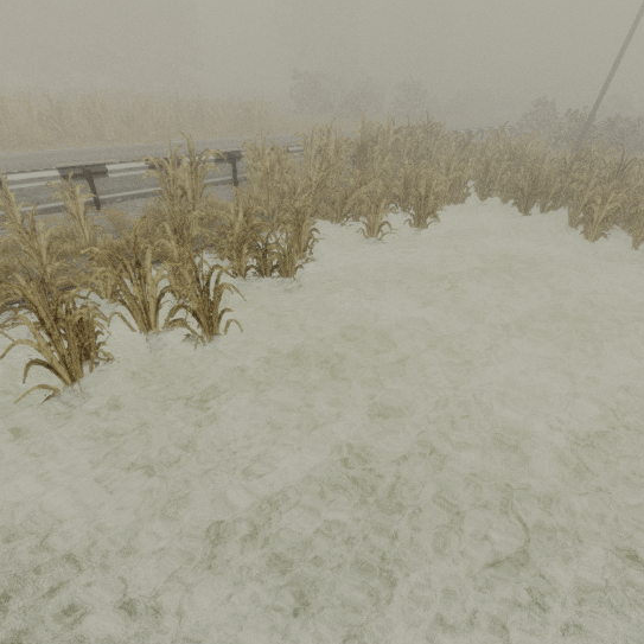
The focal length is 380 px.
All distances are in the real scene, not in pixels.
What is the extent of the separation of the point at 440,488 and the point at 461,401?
1.55 m

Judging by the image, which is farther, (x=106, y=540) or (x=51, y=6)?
(x=51, y=6)

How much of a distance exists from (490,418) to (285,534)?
3073 mm

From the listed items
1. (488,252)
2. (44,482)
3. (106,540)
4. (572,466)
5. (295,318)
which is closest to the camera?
(106,540)

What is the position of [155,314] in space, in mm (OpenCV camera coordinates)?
(-2304, -84, 5447)

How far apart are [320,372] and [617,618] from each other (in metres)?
4.10

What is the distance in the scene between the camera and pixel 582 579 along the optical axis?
326 cm

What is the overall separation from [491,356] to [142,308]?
539 cm

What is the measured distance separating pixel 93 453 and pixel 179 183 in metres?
5.26

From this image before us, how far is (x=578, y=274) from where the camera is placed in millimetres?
8853

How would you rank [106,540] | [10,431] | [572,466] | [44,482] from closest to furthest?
[106,540]
[44,482]
[572,466]
[10,431]

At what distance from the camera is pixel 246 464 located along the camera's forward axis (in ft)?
14.1

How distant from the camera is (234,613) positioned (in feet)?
9.97

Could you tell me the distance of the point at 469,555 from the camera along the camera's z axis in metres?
3.43

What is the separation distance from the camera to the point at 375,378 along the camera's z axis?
562cm

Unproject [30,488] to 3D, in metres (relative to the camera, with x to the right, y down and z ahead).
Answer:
(-2.99, 1.72, 4.00)

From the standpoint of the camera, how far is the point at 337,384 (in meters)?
5.48

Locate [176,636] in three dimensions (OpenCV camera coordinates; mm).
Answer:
(-1131, 2455, 2909)

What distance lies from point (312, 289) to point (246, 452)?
429 centimetres

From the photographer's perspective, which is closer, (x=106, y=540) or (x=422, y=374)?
(x=106, y=540)

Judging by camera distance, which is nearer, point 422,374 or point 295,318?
point 422,374

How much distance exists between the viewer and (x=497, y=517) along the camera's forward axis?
3.76 m
